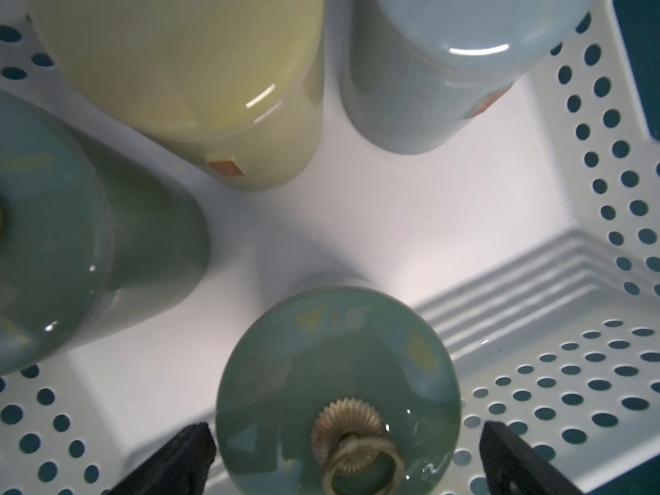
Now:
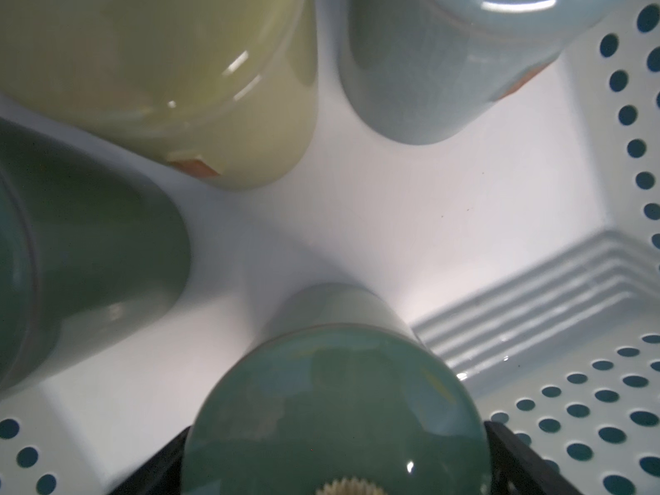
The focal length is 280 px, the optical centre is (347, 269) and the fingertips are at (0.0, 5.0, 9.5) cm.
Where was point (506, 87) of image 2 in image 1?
[475, 108]
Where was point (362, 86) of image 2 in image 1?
[360, 105]
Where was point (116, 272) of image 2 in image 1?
[158, 253]
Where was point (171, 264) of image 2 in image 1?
[195, 252]
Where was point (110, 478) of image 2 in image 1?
[129, 450]
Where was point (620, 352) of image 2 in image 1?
[585, 335]
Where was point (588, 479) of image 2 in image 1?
[550, 433]
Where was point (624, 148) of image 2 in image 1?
[582, 159]
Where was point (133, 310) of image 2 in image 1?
[167, 287]
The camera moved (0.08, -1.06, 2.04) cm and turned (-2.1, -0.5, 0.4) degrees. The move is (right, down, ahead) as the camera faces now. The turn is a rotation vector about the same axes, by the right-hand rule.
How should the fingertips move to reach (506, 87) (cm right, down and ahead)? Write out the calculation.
Match in image 1: (475, 108)
Lens distortion: small
Without the rotation = (475, 108) rotated by (2.1, 0.5, -0.4) degrees = (480, 92)
Disparity in x = 480 - 506 = -26 px
Pixels from centre = 480 - 347 = 133 px
Depth = (focal length * move right - pixels from centre * move ahead) / disparity = (280 * 0.08 - 133 * 2.04) / (-26) = (22.4 - 271.32) / (-26) = -248.92 / (-26) = 9.6 cm
Right of the camera ≈ 5.4 cm
Down from the camera ≈ -5.8 cm
From the fingertips = (right, down, depth) - fingertips = (5.4, -5.8, 9.6) - (0.0, 5.0, 9.5) = (5.4, -10.8, 0.1) cm
Would the fingertips close on that exact spot? no
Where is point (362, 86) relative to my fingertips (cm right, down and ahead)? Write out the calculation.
Match in image 1: (360, 105)
Lens distortion: small
Without the rotation = (360, 105) rotated by (2.1, 0.5, -0.4) degrees = (362, 91)
Disparity in y = 91 - 86 = 5 px, too small to triangulate
Estimated depth ≈ 11.2 cm
Right of the camera ≈ 0.6 cm
Down from the camera ≈ -6.9 cm
From the fingertips = (right, down, depth) - fingertips = (0.6, -6.9, 11.2) - (0.0, 5.0, 9.5) = (0.6, -11.9, 1.7) cm
Would the fingertips close on that exact spot? no
